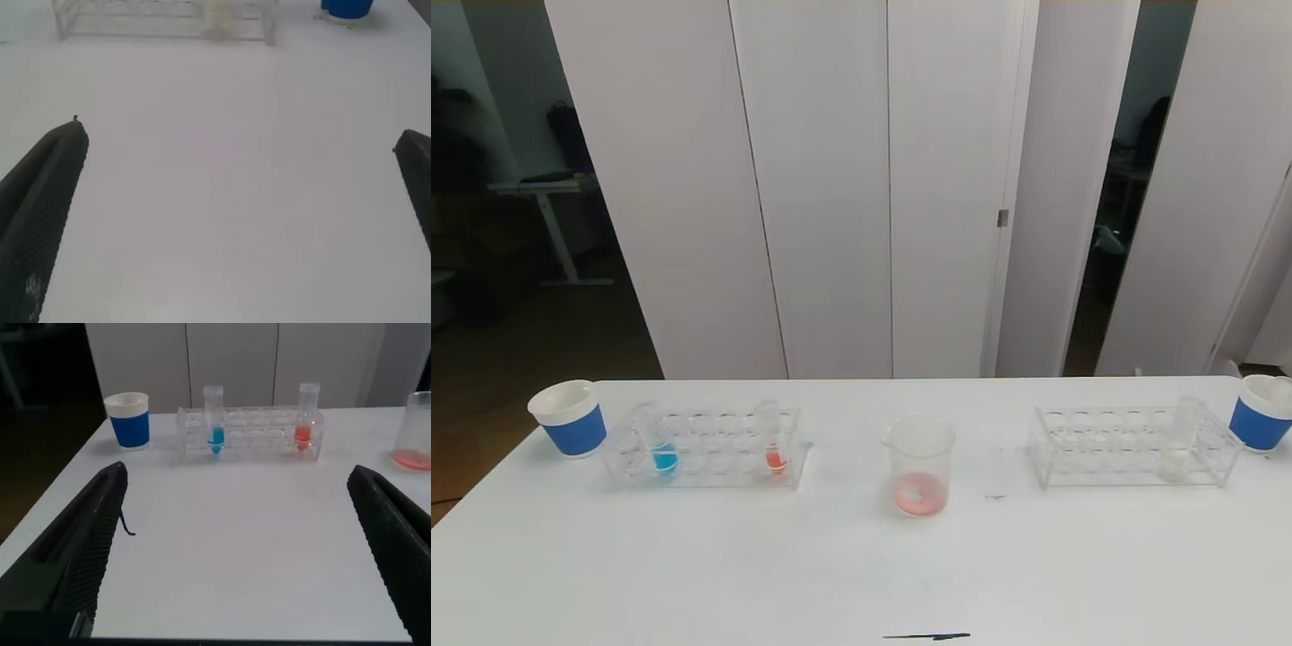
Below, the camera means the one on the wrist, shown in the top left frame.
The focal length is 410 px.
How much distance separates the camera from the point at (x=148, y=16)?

466 mm

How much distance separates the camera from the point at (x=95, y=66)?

404 mm

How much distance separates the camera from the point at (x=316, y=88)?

390 mm

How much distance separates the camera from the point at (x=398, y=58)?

437 mm

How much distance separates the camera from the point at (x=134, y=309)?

232 mm

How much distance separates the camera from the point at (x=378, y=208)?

289 mm

